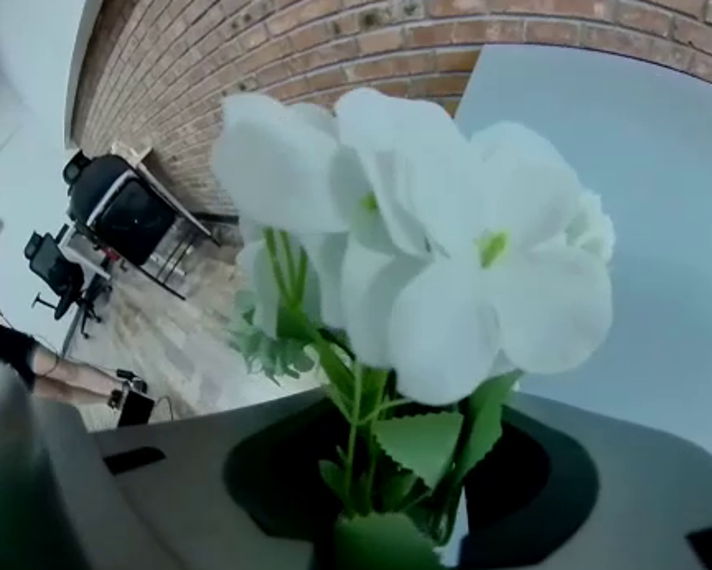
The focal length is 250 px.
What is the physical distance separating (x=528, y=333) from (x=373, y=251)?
5.0 centimetres

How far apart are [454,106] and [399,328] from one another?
63.2cm

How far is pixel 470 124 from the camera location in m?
0.21

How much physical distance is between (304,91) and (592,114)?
720 mm

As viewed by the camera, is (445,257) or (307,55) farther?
(307,55)

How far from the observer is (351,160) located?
0.220ft

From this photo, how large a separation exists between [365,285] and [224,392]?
136.3 cm

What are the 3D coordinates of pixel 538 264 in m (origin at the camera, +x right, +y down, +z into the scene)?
(0.051, -0.005, 0.058)

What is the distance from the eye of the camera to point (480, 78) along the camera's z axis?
25.0 centimetres

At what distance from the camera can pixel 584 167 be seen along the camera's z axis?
13.7cm

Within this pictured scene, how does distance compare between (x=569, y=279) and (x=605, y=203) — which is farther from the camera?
(x=605, y=203)

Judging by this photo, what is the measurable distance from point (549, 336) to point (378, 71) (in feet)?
2.19

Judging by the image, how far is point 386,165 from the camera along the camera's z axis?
6.4 cm

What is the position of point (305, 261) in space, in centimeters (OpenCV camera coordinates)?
(-1.6, -0.7, 8.0)

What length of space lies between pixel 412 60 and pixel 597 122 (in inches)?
17.55

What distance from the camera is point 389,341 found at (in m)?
0.07

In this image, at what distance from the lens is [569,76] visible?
0.641 feet

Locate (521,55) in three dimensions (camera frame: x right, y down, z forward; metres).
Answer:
(0.261, -0.395, 0.258)

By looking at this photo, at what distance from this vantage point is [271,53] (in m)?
0.53

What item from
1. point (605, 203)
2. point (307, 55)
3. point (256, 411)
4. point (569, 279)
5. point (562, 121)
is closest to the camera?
point (569, 279)

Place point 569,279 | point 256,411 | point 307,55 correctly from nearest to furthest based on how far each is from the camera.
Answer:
1. point 569,279
2. point 256,411
3. point 307,55

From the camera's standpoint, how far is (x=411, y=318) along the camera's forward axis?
63 mm

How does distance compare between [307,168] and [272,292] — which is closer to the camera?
[307,168]
